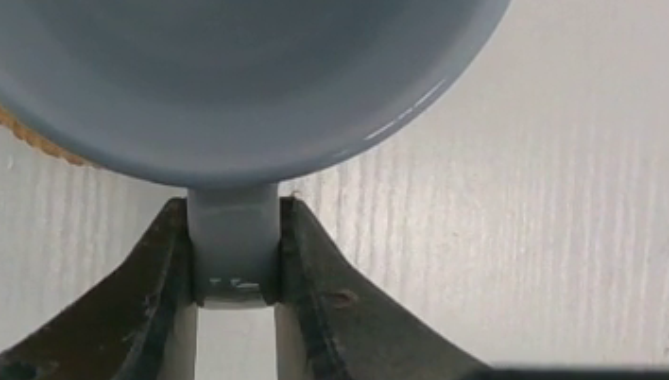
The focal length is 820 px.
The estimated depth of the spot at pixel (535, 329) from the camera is 0.246 m.
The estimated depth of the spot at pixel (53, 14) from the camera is 0.118 m.
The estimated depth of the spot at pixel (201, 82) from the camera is 0.122 m.
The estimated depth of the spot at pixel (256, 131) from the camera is 0.114 m.
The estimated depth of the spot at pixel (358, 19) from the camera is 0.122 m.
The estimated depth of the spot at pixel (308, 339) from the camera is 0.087 m.
